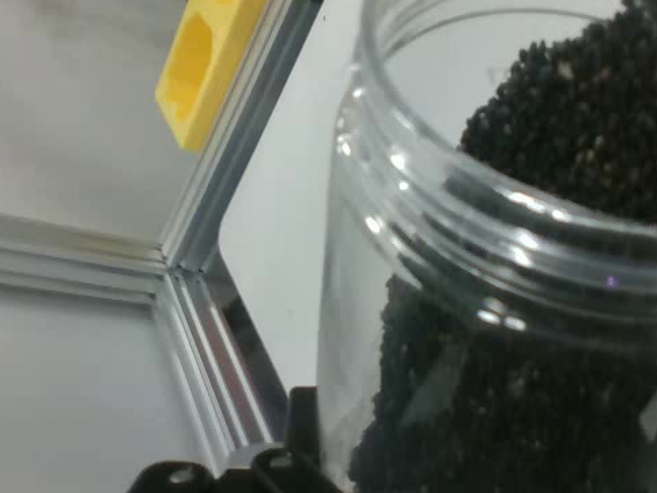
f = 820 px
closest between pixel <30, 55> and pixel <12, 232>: pixel <12, 232>
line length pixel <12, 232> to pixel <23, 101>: 471 millimetres
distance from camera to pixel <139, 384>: 891 millimetres
